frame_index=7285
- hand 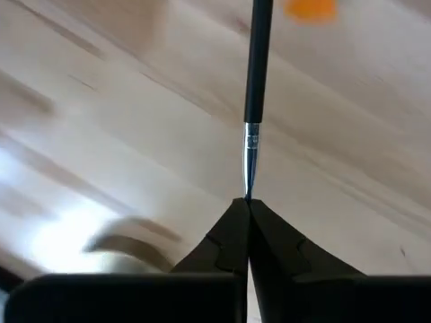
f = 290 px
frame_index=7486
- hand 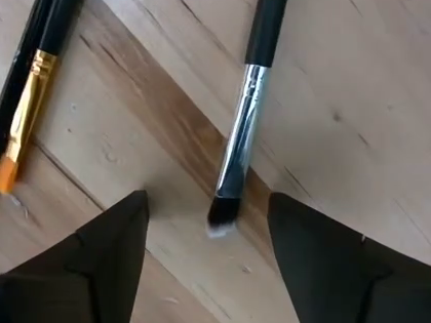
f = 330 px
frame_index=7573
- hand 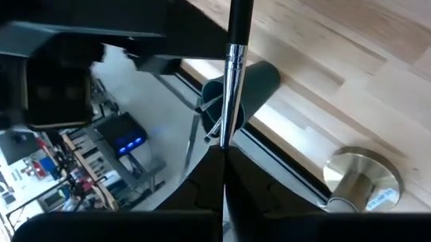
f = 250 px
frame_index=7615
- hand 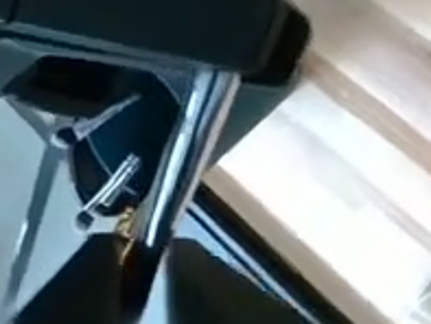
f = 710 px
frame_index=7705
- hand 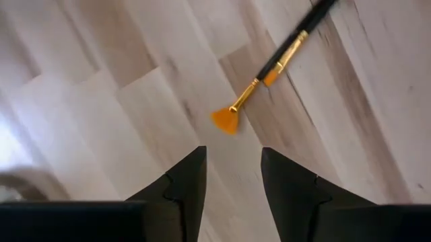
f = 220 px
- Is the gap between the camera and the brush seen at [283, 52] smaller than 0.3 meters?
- Yes.
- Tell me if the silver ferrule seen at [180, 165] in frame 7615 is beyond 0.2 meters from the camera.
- No.
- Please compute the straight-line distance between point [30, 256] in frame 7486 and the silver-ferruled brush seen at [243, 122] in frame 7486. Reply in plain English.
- Estimated: 0.081 meters.
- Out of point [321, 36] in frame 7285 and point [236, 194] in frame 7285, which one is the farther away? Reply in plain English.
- The more distant is point [236, 194] in frame 7285.
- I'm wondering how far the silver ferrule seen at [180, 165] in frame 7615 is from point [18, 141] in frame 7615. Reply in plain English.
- About 2.389 meters.
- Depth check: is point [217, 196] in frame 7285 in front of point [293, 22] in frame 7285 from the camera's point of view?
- No.
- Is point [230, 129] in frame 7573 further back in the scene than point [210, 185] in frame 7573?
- Yes.
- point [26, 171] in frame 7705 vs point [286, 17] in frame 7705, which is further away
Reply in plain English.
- Point [26, 171] in frame 7705 lies farther out.
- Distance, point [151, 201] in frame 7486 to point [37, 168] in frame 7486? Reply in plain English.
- The distance is about 0.037 meters.
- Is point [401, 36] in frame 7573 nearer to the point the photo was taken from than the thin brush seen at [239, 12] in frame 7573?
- No.
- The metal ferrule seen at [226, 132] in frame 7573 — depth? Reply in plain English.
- 0.100 meters, roughly.
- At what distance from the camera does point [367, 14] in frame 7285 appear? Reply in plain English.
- Point [367, 14] in frame 7285 sits about 0.125 meters away.
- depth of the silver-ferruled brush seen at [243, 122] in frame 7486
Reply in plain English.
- 0.102 meters from the camera.
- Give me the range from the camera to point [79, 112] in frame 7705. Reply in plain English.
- Depth: 0.187 meters.
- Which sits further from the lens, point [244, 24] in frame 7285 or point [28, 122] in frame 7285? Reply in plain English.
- That's point [28, 122] in frame 7285.
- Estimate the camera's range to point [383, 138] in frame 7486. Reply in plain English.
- Estimated at 0.109 meters.
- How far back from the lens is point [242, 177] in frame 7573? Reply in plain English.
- I'd say 0.078 meters.
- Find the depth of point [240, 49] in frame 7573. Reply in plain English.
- Roughly 0.092 meters.
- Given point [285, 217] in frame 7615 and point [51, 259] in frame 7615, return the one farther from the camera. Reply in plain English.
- That's point [51, 259] in frame 7615.
